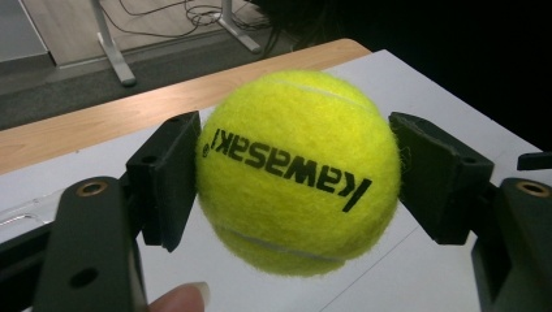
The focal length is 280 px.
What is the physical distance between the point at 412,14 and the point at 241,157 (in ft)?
4.524

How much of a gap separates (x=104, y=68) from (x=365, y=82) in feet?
4.925

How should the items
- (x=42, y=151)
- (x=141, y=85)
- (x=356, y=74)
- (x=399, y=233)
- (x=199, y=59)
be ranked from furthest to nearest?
(x=199, y=59), (x=141, y=85), (x=356, y=74), (x=42, y=151), (x=399, y=233)

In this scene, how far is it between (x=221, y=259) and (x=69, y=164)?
21.5 cm

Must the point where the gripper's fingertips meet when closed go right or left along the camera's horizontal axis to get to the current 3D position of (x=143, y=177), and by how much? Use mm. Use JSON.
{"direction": "left", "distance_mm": 40}

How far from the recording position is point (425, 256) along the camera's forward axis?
31.2cm

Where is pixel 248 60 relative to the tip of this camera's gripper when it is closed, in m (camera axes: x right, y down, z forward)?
(-0.176, -0.586, 1.631)

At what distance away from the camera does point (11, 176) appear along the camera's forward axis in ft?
1.012

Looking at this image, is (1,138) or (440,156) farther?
(1,138)

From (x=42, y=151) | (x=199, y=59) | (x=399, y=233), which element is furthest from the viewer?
(x=199, y=59)

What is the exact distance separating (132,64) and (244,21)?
0.884 meters

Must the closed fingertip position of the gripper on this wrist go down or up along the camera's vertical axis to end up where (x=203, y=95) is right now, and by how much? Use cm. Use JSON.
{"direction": "up", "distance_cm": 9.7}

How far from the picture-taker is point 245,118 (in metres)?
0.085

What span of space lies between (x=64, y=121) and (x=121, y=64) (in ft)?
4.223

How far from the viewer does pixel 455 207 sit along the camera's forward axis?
0.265 feet

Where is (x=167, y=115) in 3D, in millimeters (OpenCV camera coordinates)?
(-166, -63, 431)

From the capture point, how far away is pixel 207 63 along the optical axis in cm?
167.1

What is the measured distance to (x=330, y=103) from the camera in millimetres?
84

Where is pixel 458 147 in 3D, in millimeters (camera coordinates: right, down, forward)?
(53, -3, 82)

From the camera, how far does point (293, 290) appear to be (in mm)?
268

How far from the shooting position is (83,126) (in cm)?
39.4

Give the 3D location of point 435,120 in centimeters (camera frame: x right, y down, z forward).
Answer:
(27.2, -6.1, 48.0)

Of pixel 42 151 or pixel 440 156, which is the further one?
pixel 42 151

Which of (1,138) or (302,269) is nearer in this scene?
(302,269)

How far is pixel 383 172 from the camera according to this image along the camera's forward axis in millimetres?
85

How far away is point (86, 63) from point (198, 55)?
0.598 metres

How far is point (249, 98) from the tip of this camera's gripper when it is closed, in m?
0.027
